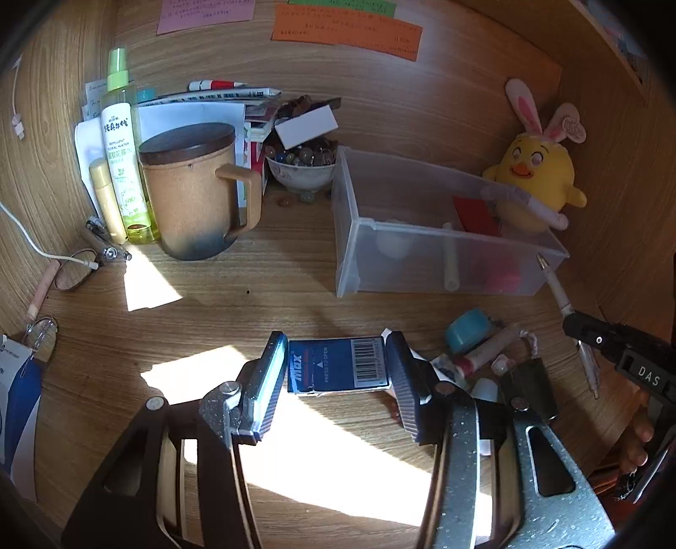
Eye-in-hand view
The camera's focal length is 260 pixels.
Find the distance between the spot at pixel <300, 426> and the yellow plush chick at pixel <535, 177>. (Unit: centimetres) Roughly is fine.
~44 cm.

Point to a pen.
<558, 291>

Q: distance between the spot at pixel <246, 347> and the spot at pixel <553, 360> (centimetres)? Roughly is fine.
~30 cm.

